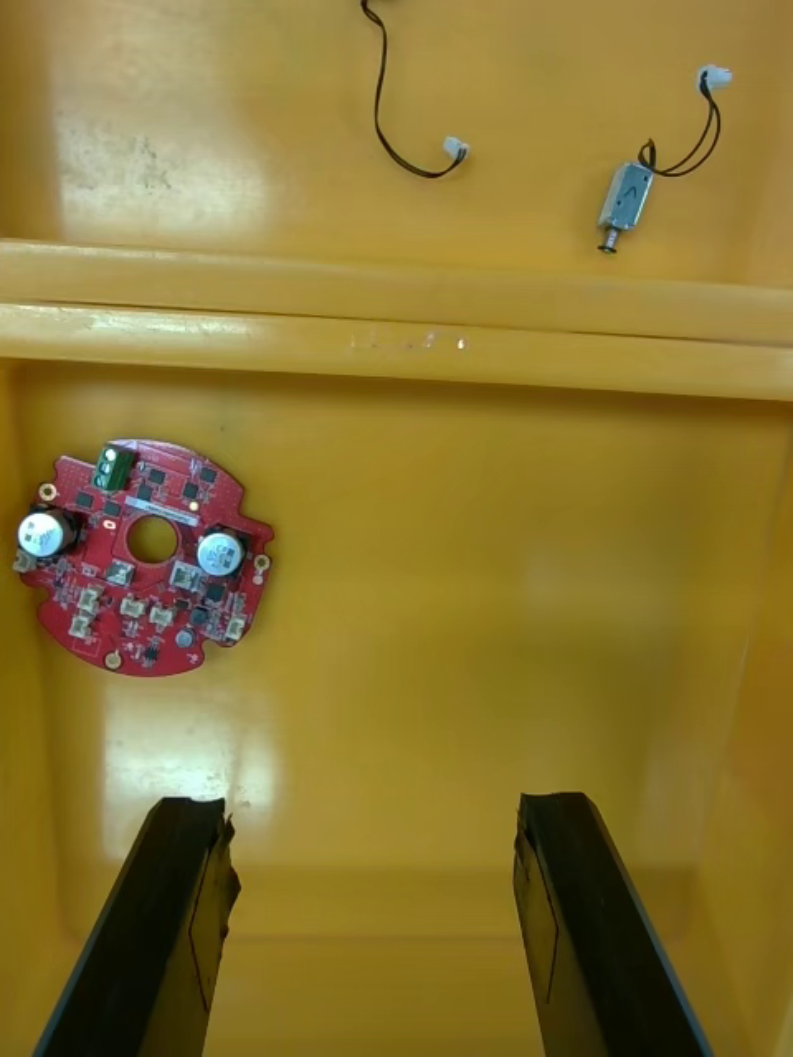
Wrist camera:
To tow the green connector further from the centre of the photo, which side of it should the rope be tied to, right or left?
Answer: Left.
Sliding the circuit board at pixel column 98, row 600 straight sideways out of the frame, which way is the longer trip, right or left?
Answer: Right.
